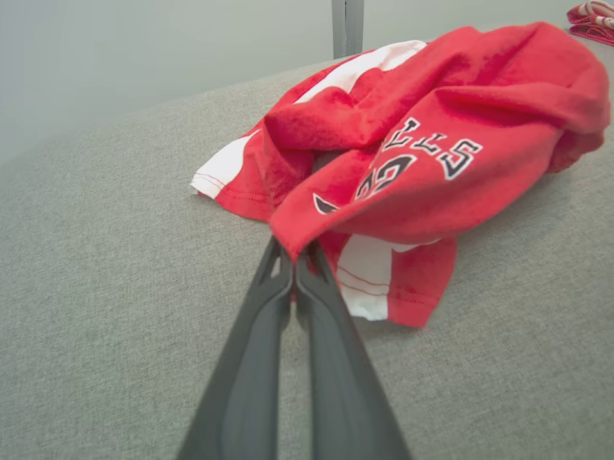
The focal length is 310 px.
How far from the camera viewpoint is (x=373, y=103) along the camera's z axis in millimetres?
182

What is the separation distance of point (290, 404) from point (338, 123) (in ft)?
0.496

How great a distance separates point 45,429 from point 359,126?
0.241 metres

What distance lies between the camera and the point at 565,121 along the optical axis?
137 mm

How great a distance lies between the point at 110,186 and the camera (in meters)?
0.271

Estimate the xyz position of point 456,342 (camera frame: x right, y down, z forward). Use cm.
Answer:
(8.0, 6.0, 17.4)

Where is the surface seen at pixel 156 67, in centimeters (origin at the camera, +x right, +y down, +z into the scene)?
(-31.1, -33.8, 60.5)

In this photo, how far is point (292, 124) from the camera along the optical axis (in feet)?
0.611

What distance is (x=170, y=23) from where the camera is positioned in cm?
56.2

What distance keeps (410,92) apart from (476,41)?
0.043 metres

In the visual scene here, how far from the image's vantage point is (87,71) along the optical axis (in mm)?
565

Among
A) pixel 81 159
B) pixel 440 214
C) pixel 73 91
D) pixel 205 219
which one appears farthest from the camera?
pixel 73 91

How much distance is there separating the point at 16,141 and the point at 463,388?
87.7 centimetres

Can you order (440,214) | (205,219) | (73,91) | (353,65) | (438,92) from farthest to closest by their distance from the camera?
(73,91)
(353,65)
(205,219)
(438,92)
(440,214)

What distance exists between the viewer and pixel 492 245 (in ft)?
0.669

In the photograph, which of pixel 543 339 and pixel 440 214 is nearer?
pixel 440 214

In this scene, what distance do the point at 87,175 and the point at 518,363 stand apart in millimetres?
372

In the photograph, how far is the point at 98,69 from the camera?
0.568 meters

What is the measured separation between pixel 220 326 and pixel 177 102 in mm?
332

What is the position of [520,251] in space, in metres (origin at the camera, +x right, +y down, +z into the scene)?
(0.131, 0.013, 0.201)

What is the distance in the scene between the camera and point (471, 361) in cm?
16.9

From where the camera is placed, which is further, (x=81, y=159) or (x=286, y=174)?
(x=81, y=159)

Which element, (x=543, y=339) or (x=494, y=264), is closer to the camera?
(x=543, y=339)
